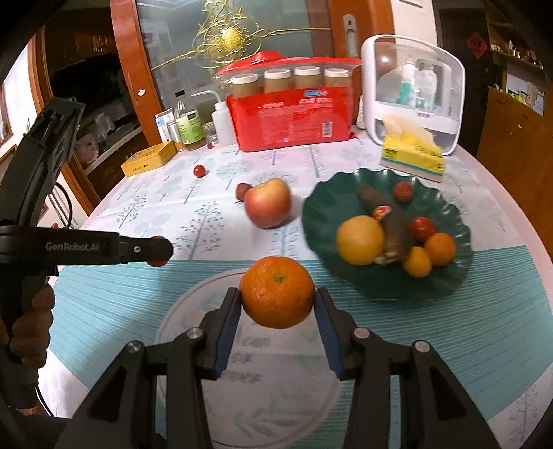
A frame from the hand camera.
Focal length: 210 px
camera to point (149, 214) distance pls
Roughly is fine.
approximately 37 centimetres

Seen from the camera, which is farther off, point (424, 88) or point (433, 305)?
point (424, 88)

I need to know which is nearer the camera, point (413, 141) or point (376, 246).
point (376, 246)

